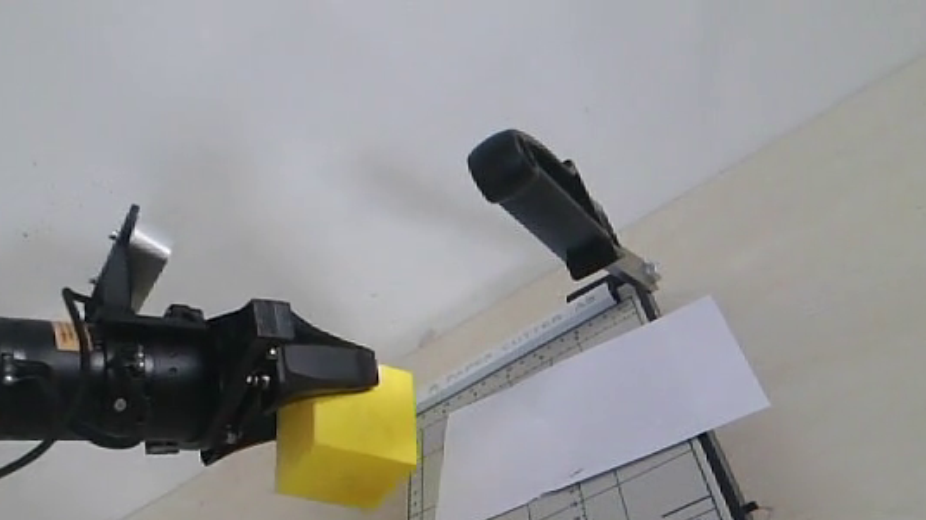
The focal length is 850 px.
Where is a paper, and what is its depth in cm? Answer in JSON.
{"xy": [662, 384], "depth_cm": 45.8}
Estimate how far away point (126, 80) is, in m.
0.63
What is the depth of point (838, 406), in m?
0.43
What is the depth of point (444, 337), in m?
0.74
